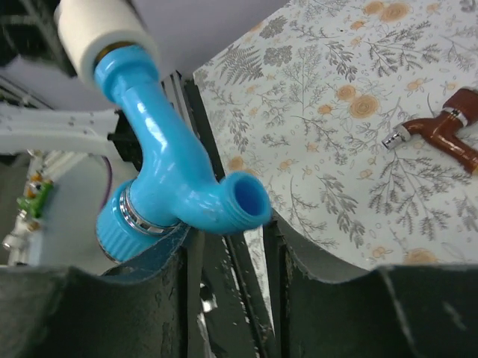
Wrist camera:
Operator: How far would my fingertips travel in a straight line to get to the red-brown faucet at <458, 113> (metres)? Return JSON.
Robot: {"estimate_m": 0.306}
Operator: Which sits nearest the claw tips: the white fitting at <92, 25> or the bright blue faucet at <175, 190>? Return JSON.
Robot: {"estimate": "bright blue faucet"}
